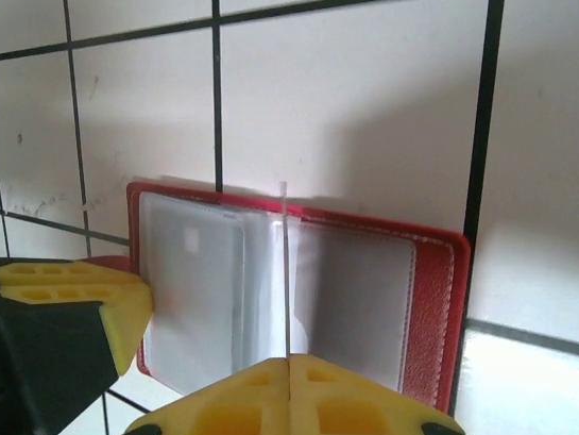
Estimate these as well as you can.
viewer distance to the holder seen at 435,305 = 5 inches
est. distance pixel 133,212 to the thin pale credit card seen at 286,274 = 4 inches
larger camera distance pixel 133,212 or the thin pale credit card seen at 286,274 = pixel 133,212
